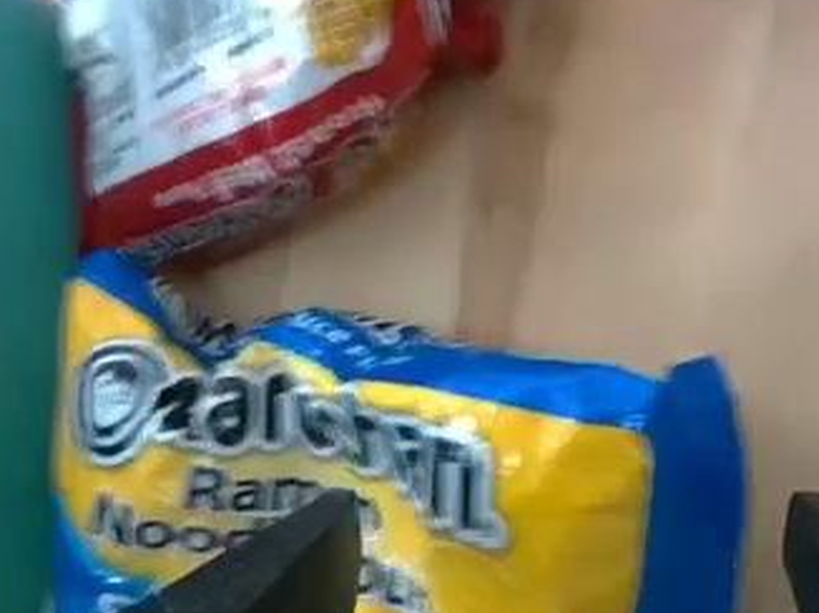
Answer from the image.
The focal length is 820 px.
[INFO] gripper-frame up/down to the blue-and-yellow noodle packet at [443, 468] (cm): up by 0.6
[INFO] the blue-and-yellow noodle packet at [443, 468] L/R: left
